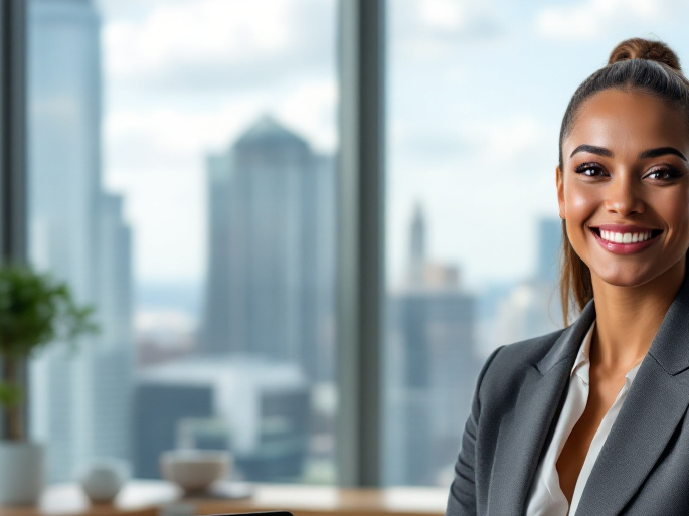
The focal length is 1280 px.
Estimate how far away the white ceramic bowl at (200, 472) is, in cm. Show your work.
Edges: (160, 471), (230, 471)
Actual size ≈ 21.9 cm
Size in pixels = 230 − 160 = 70 px
Distance from the camera = focal length × actual size ÷ size in pixels = 1280 × 21.9 ÷ 70 = 400.5 cm
